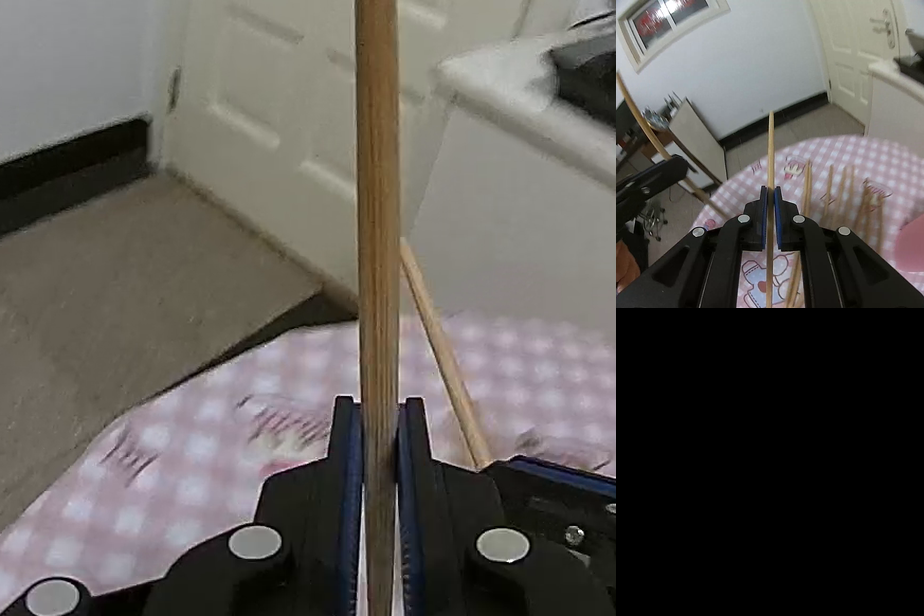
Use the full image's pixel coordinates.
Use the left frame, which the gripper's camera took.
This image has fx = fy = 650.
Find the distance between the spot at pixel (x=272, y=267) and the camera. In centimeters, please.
about 152.2 centimeters
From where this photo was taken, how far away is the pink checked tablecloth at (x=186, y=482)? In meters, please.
about 0.291 meters
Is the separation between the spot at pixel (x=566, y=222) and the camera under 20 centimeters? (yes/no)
no
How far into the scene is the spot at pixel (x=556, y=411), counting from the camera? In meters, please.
about 0.362 meters
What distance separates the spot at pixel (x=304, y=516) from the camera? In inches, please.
about 3.5 inches
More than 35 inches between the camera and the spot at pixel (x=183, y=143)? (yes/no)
yes
